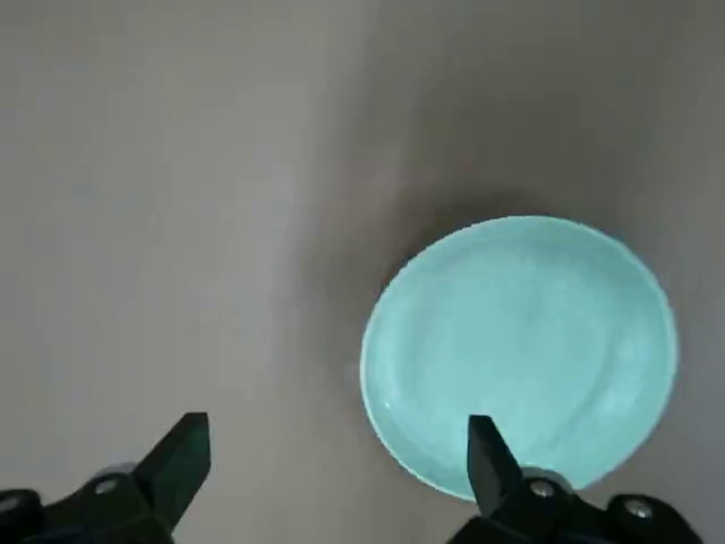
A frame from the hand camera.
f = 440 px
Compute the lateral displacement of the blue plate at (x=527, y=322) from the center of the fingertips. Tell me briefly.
It's 118 mm to the right.
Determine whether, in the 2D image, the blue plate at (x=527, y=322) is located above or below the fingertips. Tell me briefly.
In the 2D image, the blue plate at (x=527, y=322) is above the fingertips.
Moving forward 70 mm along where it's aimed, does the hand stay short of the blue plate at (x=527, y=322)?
yes
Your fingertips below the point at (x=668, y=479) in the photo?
No.
